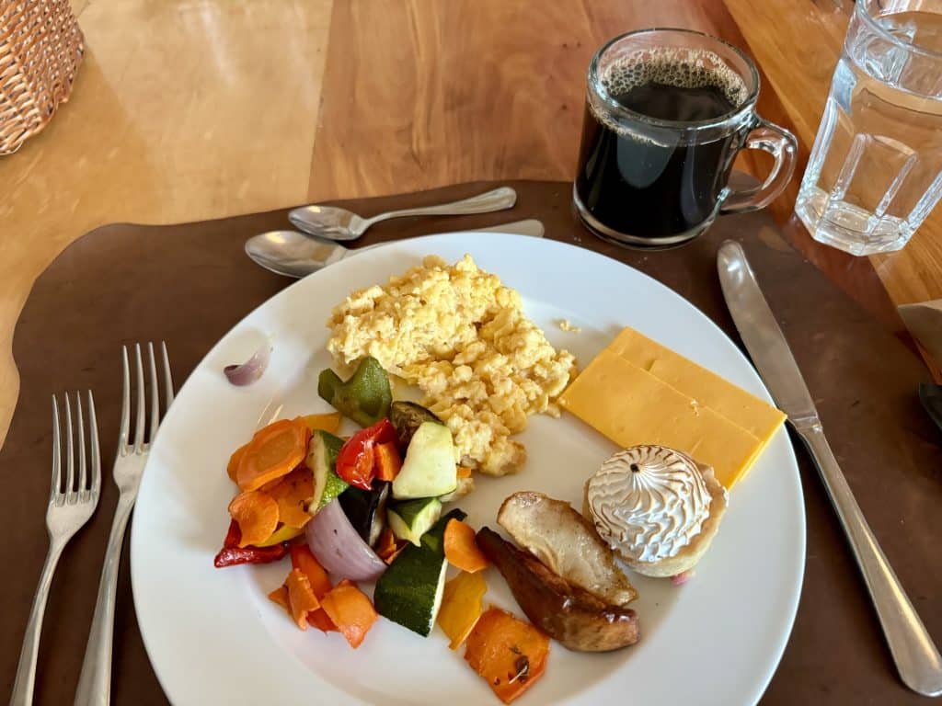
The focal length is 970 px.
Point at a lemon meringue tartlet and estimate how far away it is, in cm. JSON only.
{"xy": [655, 507], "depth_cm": 35.7}
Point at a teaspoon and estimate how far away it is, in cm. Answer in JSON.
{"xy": [324, 252], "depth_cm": 47.6}
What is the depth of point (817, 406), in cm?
42.7
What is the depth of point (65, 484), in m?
0.41
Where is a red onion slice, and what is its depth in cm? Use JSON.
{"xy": [342, 546], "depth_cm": 36.3}
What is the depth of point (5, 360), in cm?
45.3
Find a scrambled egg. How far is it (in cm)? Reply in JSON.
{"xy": [459, 353], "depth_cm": 42.7}
